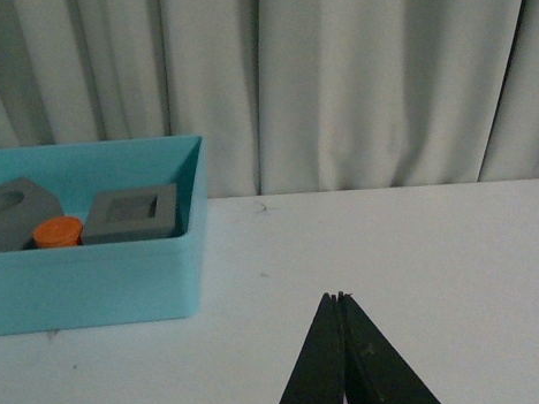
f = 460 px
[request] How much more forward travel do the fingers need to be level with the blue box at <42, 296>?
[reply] Only counting the approach direction, the blue box is forward of the fingertip plane by 9.5 in.
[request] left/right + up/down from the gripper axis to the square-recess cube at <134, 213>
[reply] The sideways and vertical offset from the gripper's axis to the square-recess cube at <134, 213> is 6.4 in to the left and 7.2 in down.
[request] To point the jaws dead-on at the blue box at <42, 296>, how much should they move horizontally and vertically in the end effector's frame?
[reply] Aligning the claw with the blue box at <42, 296> in the tool frame takes 9.0 in to the left and 8.5 in down.
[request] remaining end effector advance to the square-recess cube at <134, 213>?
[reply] Along where the gripper points, the separation between its tips and the square-recess cube at <134, 213> is 13.1 in.
